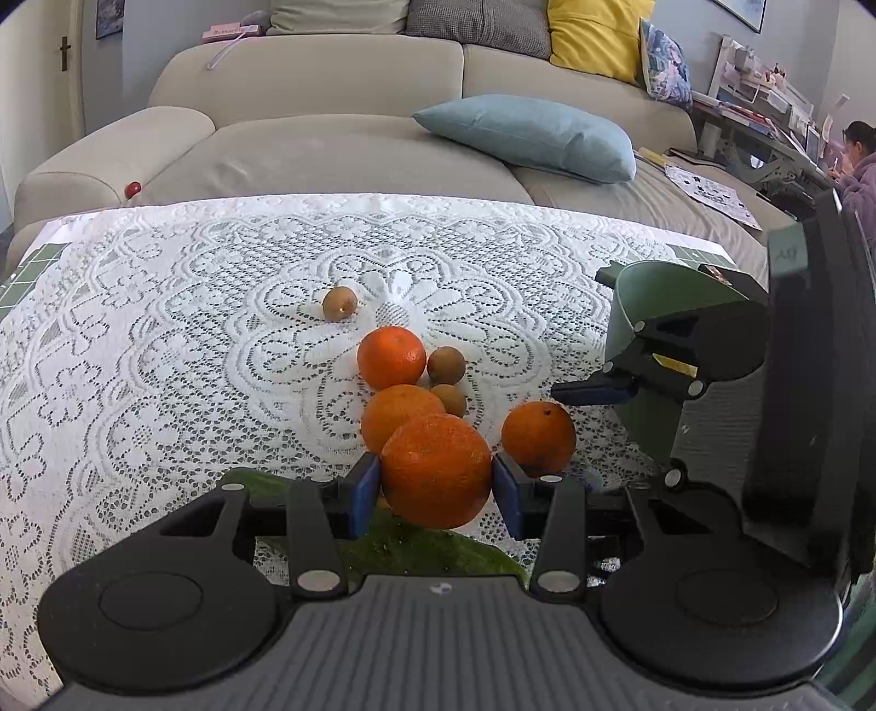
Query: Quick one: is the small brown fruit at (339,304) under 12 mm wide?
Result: no
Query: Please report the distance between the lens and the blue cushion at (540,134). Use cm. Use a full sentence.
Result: Along the camera's viewing axis, the blue cushion at (540,134) is 68 cm out.
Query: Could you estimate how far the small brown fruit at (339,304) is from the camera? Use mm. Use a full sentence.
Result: Looking through the camera, the small brown fruit at (339,304) is about 301 mm away.
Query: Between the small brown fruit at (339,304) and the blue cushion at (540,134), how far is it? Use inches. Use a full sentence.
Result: The 3D distance between the blue cushion at (540,134) and the small brown fruit at (339,304) comes to 24 in.
